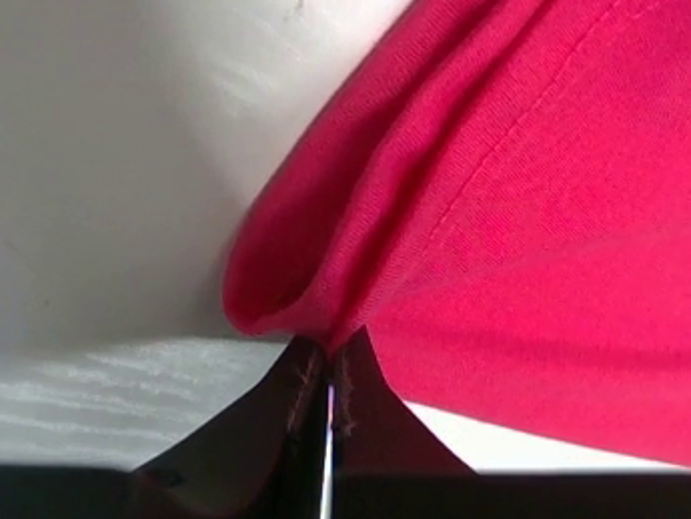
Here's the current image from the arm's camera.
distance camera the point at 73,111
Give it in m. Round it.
0.10
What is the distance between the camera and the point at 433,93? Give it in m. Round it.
0.13
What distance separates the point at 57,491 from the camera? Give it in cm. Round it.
3
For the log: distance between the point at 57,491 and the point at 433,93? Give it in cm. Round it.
10
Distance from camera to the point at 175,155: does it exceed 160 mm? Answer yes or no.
no
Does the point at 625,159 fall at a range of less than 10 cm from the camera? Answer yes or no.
no
